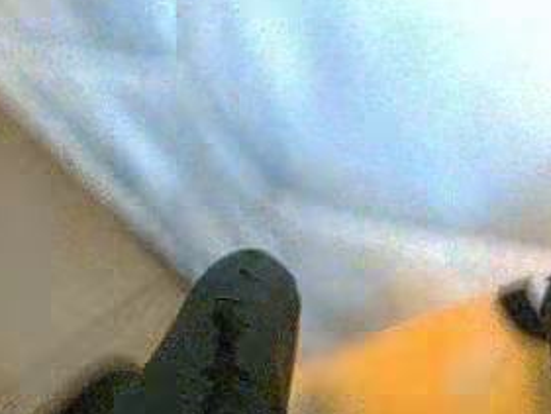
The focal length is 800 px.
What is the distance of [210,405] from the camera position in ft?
0.23

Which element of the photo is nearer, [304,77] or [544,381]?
[544,381]

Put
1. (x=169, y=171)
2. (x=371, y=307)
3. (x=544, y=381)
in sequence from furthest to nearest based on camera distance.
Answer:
(x=169, y=171)
(x=371, y=307)
(x=544, y=381)

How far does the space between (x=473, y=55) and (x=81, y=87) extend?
0.370 feet

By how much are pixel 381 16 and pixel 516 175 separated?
36 mm

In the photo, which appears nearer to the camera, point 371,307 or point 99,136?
point 371,307

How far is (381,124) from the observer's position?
0.14 metres

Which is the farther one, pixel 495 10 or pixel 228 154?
pixel 228 154

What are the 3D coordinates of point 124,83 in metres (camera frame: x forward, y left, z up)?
(0.190, 0.035, 0.028)

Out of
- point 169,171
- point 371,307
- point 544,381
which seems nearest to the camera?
point 544,381

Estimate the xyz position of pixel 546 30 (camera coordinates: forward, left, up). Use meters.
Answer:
(0.124, -0.043, 0.028)

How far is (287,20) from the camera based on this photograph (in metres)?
0.15

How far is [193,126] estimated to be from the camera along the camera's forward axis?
175 mm

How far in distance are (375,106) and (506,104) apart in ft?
0.08

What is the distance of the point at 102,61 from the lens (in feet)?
0.64

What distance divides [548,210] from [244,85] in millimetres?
66

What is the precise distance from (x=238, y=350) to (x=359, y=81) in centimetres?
7.4

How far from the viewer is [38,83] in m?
0.22

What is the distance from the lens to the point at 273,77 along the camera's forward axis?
15.3cm

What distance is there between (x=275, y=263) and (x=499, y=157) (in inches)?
1.65

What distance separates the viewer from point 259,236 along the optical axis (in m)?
0.17

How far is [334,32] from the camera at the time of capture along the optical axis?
0.464 ft

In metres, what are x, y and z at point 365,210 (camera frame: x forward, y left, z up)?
(0.143, -0.016, -0.001)
